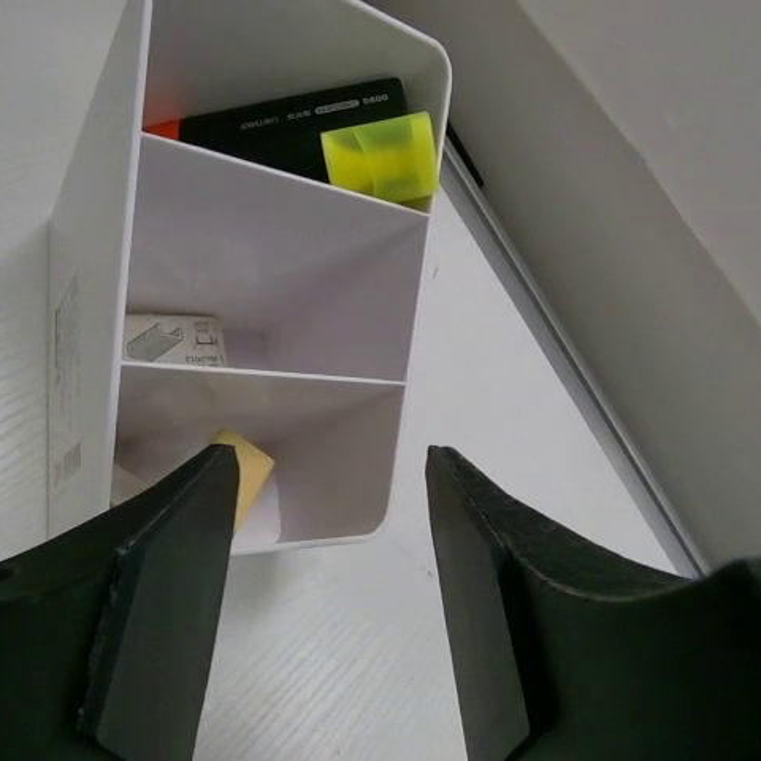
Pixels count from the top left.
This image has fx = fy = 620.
With the gripper as reference, the tray located at (97, 286) sits to the left.
The forward offset of the tray located at (97, 286) from the gripper's fingertips along the gripper's pointing direction is 40 mm.
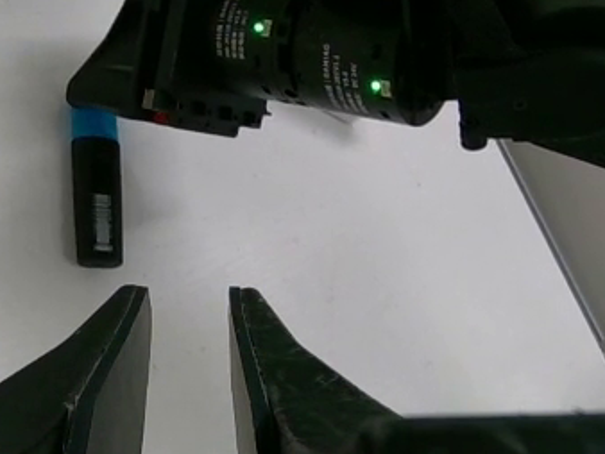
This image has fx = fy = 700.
With the gripper as reference, the blue-capped marker sits to the left.
The forward offset of the blue-capped marker from the gripper's fingertips along the gripper's pointing direction is 164 mm.
